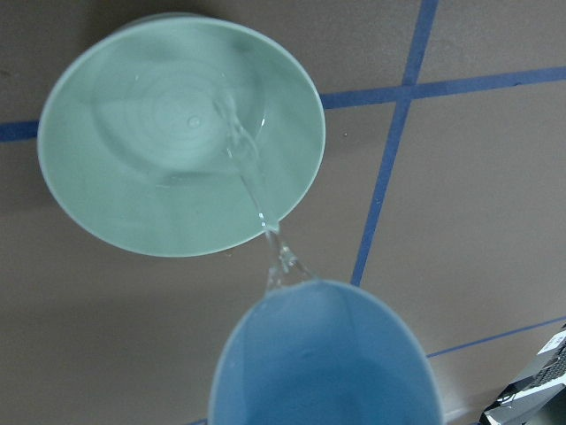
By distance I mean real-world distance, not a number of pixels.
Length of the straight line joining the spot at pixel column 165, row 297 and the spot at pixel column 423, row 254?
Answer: Best guess: 223 mm.
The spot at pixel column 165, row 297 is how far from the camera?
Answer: Close to 302 mm.
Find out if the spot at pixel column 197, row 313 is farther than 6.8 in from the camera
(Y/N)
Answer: Y
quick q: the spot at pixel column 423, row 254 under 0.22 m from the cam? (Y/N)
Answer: N
